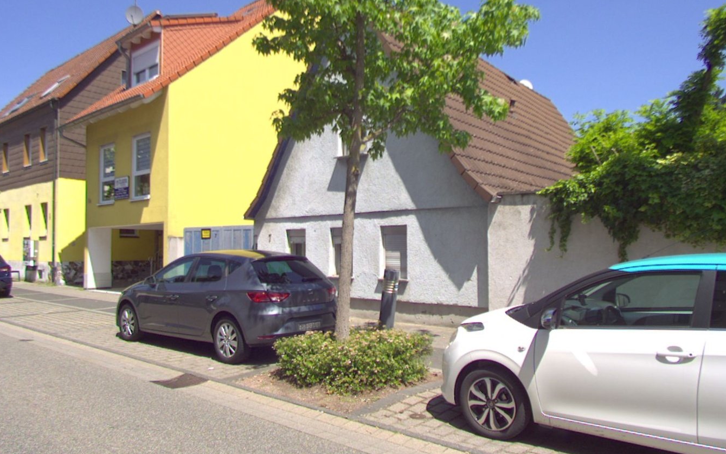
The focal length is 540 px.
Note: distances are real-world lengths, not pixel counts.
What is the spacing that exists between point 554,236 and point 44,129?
69.5ft

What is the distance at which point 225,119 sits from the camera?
1682 centimetres

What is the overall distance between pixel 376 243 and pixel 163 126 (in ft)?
26.9

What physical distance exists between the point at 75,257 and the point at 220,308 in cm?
1670

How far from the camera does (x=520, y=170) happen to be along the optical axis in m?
11.5

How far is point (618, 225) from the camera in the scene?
763 cm

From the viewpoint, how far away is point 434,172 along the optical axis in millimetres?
9958

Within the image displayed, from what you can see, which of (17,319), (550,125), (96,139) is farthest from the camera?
(96,139)

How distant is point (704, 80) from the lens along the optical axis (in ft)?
24.8

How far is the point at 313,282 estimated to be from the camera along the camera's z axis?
7.15 meters

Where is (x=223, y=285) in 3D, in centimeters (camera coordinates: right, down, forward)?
(-183, 74, 699)

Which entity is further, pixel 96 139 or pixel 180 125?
pixel 96 139

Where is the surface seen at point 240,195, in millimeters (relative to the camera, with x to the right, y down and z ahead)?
(-3922, -973, 17131)

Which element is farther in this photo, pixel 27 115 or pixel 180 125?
pixel 27 115

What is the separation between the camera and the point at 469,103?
255 inches

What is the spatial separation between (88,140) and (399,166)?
13343 mm

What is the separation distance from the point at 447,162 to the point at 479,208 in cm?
102

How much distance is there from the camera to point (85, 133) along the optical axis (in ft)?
69.6

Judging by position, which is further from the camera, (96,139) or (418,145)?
(96,139)

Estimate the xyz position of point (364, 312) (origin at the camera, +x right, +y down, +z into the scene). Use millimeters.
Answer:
(30, 1677, 10980)

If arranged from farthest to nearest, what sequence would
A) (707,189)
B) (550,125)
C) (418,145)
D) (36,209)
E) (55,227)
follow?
(36,209)
(55,227)
(550,125)
(418,145)
(707,189)

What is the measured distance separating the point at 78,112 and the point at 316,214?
1439 centimetres

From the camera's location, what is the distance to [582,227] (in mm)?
8242
